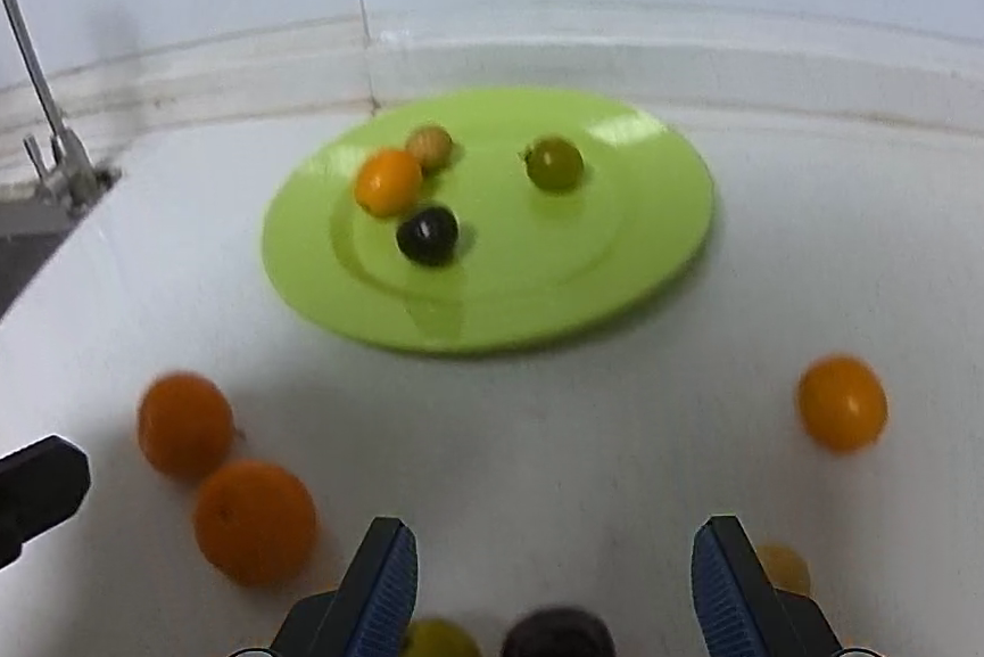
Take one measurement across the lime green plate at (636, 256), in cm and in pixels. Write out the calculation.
Physical span ≈ 21.5 cm
Edge pixels: (261, 253), (715, 188)
Span in the image = sqrt((715 - 261)^2 + (253 - 188)^2) = 459 px
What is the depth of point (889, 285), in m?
0.296
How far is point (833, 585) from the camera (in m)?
0.199
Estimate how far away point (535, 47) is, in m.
0.410
